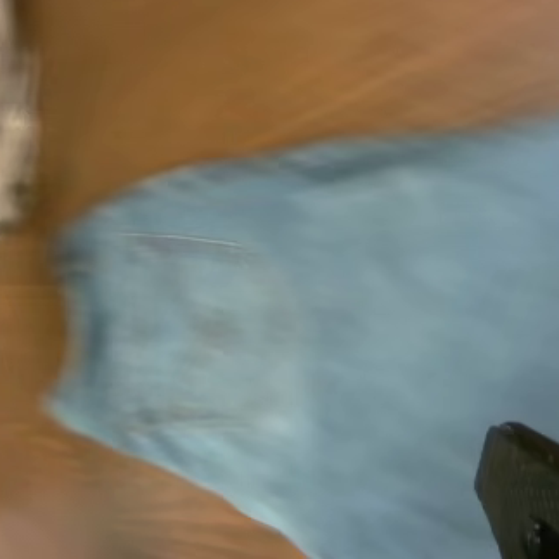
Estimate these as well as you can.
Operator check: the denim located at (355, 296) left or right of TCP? right
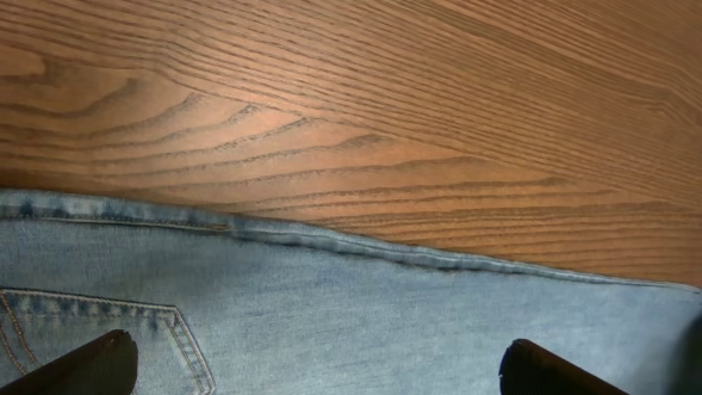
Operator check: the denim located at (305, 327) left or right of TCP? left
